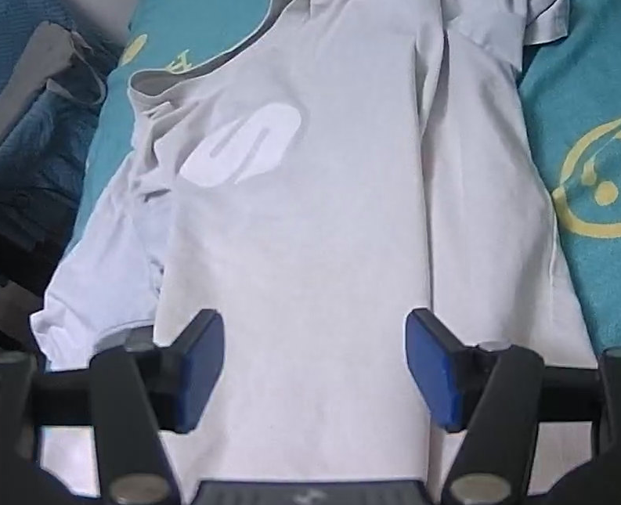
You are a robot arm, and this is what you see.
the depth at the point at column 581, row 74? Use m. 0.291 m
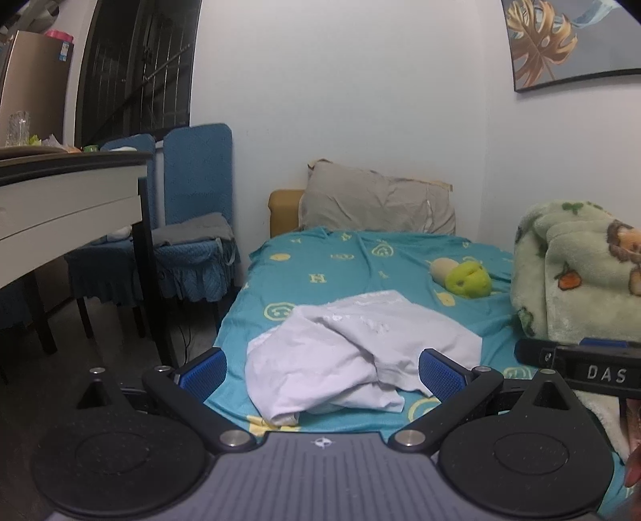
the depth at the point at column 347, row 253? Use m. 1.058 m
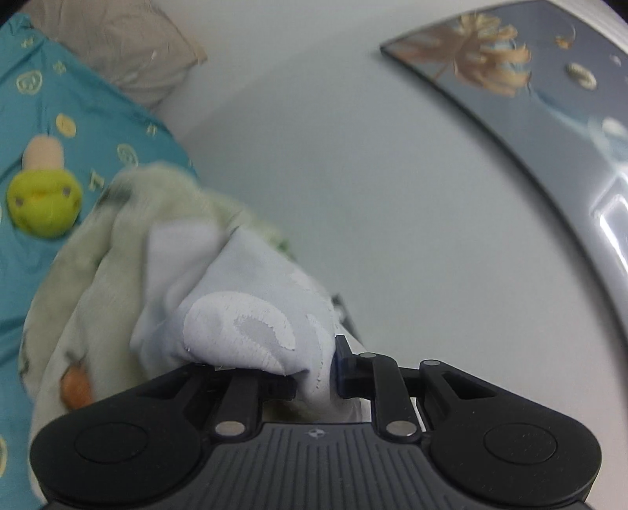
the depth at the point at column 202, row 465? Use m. 0.046 m
